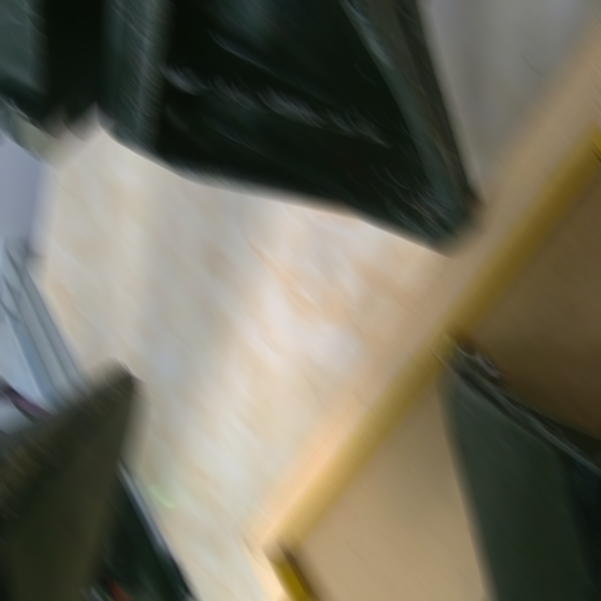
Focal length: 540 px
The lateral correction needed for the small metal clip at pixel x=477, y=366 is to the right.
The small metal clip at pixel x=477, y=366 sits 15 cm from the camera.
